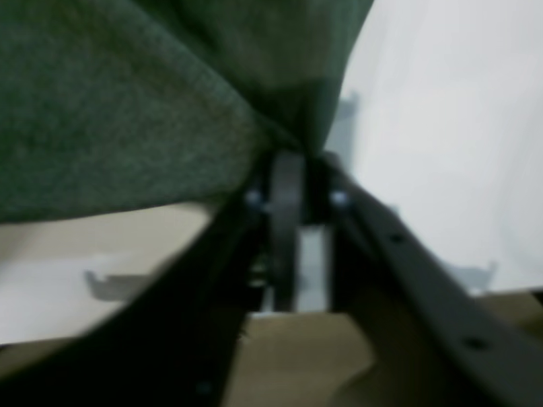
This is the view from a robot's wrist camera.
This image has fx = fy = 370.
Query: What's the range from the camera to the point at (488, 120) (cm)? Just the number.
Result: 14.2
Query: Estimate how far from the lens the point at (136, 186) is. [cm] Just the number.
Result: 13.4
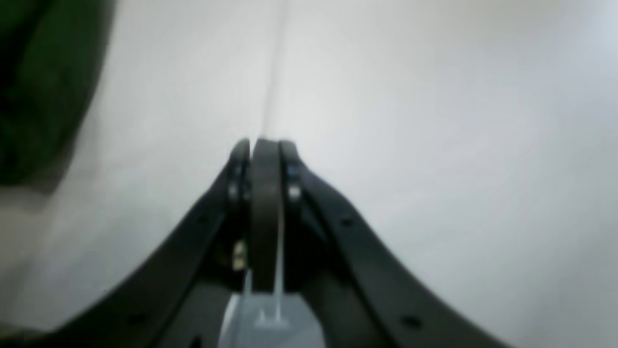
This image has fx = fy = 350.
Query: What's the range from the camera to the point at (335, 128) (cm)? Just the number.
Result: 21.5
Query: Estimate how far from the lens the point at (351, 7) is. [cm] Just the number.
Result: 22.6
